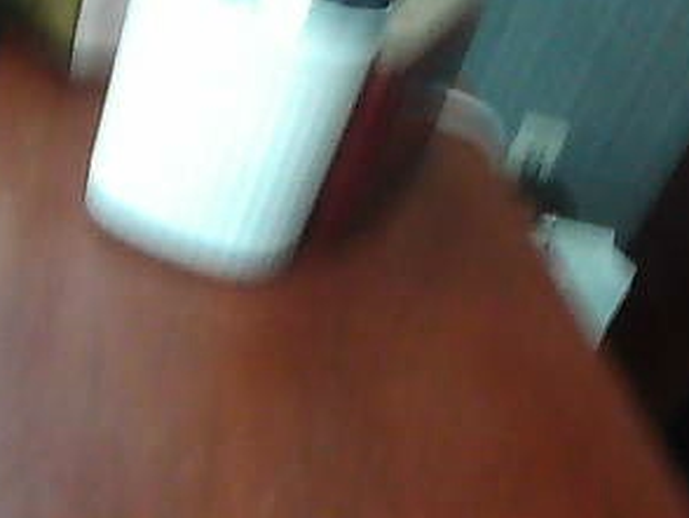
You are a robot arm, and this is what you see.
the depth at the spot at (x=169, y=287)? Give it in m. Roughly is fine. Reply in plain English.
Roughly 0.38 metres from the viewpoint.

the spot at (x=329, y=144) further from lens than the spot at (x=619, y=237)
no

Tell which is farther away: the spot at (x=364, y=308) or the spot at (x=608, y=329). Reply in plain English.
The farther one is the spot at (x=608, y=329).

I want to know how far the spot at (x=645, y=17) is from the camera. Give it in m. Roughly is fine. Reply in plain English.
Depth: 1.70 metres.

